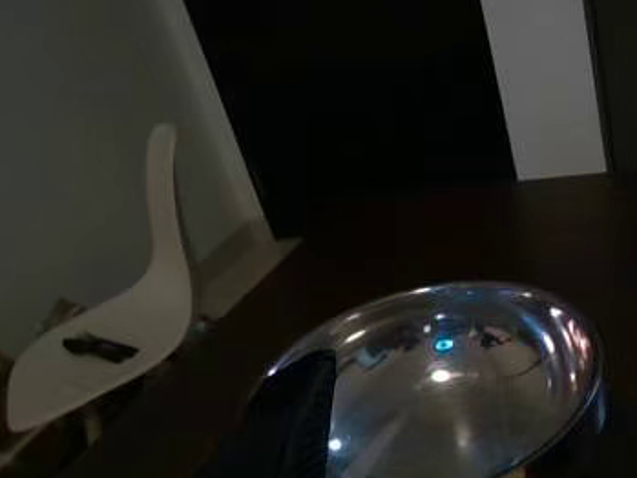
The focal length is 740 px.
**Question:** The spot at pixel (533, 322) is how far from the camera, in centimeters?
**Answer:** 33.4 cm

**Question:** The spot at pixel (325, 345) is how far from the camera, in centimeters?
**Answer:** 37.9 cm

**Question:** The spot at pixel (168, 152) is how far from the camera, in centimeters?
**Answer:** 118.7 cm

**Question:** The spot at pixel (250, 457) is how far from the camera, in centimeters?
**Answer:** 7.9 cm

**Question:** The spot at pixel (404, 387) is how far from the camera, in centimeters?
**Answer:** 35.4 cm

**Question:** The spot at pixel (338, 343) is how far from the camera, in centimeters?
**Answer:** 37.9 cm

